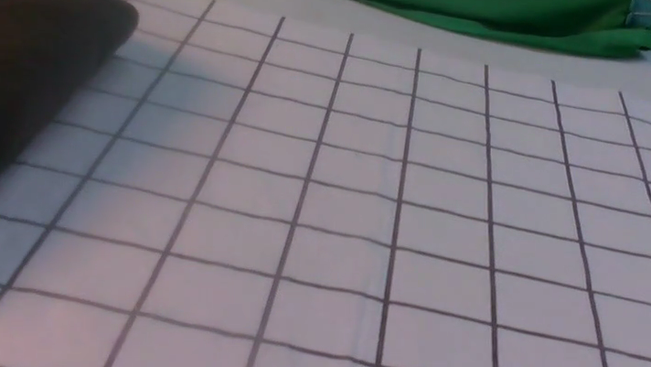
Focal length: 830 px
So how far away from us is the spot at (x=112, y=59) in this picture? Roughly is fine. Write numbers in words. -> Four hundred eighty millimetres
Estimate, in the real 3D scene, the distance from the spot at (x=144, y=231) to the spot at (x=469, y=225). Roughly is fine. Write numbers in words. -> One hundred fifty millimetres
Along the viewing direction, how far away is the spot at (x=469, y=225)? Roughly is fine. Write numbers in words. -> Three hundred ninety-eight millimetres
